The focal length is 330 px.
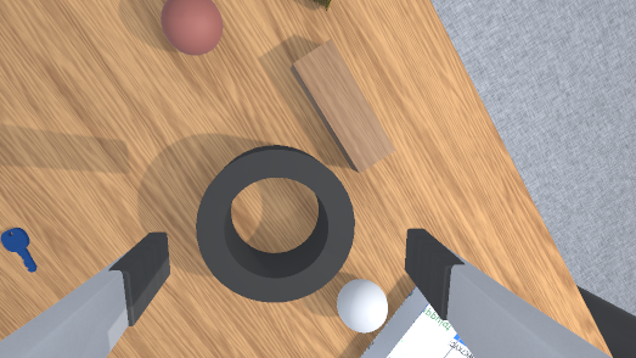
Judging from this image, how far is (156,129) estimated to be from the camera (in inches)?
10.13

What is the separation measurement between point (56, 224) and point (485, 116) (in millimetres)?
377

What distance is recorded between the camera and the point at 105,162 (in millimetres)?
255

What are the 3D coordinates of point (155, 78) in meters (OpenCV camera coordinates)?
(-0.130, -0.080, 0.251)

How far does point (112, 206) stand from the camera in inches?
10.31

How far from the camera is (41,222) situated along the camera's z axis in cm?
25.5

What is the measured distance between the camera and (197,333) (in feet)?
0.958

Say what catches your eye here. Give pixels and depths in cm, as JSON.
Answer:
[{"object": "key", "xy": [18, 245], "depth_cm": 25.2}, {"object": "ball", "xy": [362, 306], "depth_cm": 26.7}, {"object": "block", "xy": [342, 106], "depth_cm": 25.2}]

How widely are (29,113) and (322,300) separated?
0.289 metres

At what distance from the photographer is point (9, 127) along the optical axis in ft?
0.785

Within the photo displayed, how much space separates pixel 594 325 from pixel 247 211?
0.363 meters

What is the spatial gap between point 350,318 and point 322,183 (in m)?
0.117

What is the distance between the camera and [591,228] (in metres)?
1.272

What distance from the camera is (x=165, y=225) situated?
0.271 metres

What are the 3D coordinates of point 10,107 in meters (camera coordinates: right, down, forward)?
(-0.241, -0.056, 0.237)
